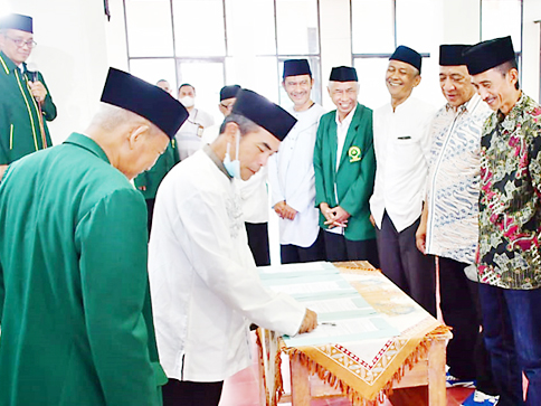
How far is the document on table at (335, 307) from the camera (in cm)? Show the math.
Edge pixels: (304, 303), (375, 311)
Physical span: about 25.7 cm
Span in the image = sqrt((375 - 304)^2 + (311 - 303)^2) = 71 px
Focal length: about 600 px
Distance = focal length * physical span / span in the image = 600 * 25.7 / 71 = 217.2 cm
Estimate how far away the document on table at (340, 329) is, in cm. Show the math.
Edge pixels: (283, 339), (396, 327)
Physical span: about 35.9 cm
Span in the image = sqrt((396 - 283)^2 + (339 - 327)^2) = 114 px
Distance = focal length * physical span / span in the image = 600 * 35.9 / 114 = 188.9 cm
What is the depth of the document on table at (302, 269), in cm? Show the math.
Edge pixels: (259, 273), (334, 267)
Physical span: about 34.3 cm
Span in the image = sqrt((334 - 259)^2 + (273 - 267)^2) = 75 px
Distance = focal length * physical span / span in the image = 600 * 34.3 / 75 = 274.4 cm
